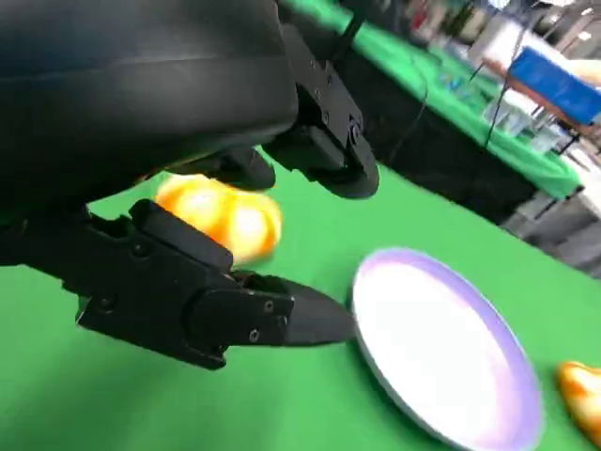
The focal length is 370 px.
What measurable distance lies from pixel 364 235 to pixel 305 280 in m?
0.13

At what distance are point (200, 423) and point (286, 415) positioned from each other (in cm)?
5.3

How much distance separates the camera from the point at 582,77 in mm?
908

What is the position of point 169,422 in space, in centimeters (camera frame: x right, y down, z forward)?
(-7.2, 10.4, 19.4)

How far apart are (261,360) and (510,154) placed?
86.1cm

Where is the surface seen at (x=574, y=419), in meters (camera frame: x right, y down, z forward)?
(0.260, 0.187, 0.354)

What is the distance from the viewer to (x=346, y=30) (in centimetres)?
76.7

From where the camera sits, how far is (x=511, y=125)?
886 millimetres

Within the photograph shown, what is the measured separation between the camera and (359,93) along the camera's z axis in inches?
33.52

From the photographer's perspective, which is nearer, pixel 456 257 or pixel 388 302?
pixel 388 302

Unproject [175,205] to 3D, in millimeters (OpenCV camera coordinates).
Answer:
(-93, -16, 265)

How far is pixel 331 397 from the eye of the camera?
0.822 feet

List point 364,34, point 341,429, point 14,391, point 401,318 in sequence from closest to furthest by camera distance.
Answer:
point 14,391
point 341,429
point 401,318
point 364,34

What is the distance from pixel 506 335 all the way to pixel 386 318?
0.14m

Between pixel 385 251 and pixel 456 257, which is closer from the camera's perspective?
pixel 385 251

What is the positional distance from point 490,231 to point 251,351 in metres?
0.53

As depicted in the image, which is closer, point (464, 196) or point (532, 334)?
point (532, 334)

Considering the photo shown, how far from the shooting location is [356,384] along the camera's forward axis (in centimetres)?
26.8

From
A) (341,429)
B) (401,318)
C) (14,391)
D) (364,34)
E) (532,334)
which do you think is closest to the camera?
(14,391)

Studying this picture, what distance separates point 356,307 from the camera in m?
0.30

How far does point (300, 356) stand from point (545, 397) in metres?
0.27

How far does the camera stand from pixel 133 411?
19.1 cm

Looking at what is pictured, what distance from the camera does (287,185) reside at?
0.43 meters
